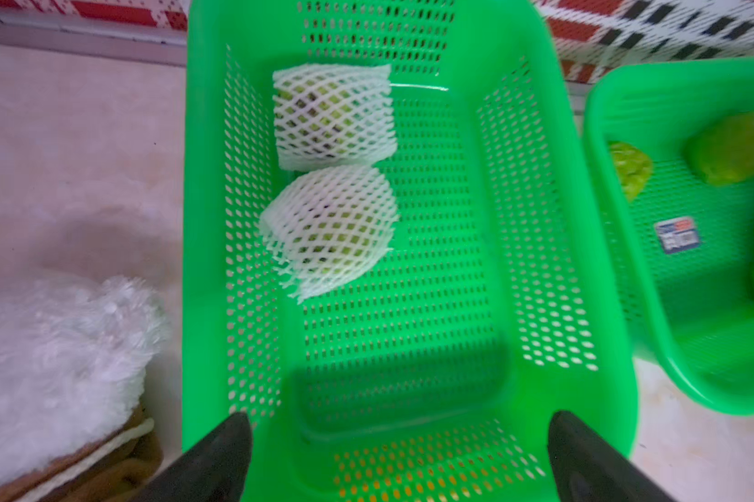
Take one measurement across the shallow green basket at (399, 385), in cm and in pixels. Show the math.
True size ≈ 27.0 cm
Edges: (184, 257), (607, 257)
Size in pixels = 607 - 184 = 423 px
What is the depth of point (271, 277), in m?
0.241
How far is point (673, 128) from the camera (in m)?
0.342
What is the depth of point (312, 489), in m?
0.199
